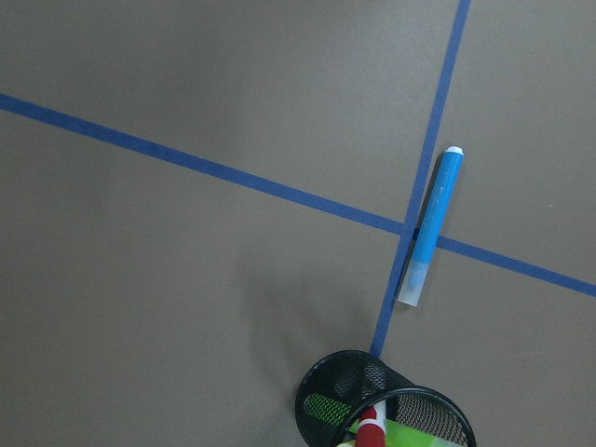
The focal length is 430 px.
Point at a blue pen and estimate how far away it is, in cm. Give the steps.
Location: (441, 193)
Opposite edges: (406, 302), (456, 147)
Apparent size = √((456 − 406)² + (302 − 147)²) = 163 px
True size ≈ 12.4 cm
Depth = focal length × true size ÷ apparent size = 430 × 12.4 ÷ 163 = 32.7 cm
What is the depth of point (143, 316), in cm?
28.7
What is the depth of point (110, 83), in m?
0.287
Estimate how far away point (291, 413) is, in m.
0.307
